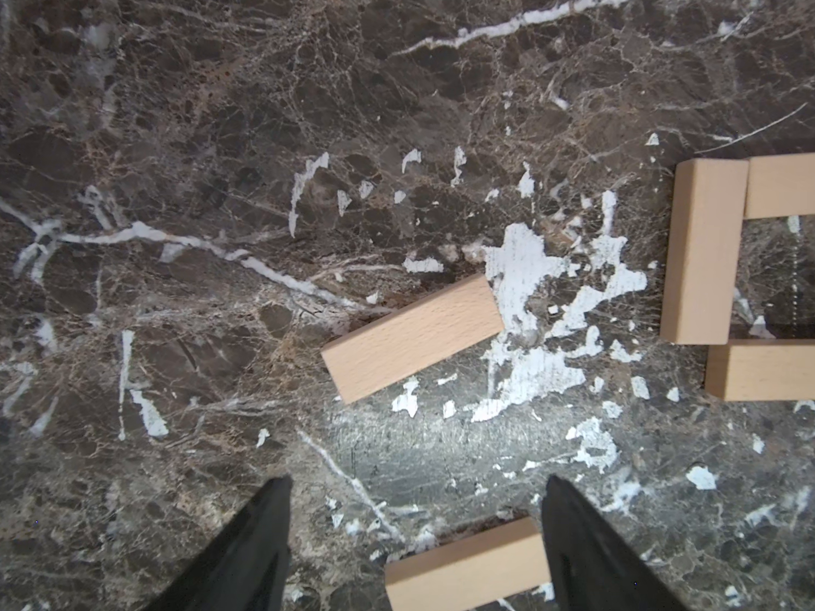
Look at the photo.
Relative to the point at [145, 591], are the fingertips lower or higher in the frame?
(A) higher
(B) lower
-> (A)
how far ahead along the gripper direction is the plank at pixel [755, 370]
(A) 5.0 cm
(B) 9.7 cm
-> (B)
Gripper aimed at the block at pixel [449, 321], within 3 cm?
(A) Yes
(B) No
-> (A)
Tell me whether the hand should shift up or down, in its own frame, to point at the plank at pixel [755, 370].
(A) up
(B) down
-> (B)
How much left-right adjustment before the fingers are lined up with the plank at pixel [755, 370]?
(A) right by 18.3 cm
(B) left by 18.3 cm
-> (A)
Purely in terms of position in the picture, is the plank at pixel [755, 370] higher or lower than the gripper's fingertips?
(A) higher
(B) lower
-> (A)
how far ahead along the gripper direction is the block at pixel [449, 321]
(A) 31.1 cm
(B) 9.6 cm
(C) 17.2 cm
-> (B)
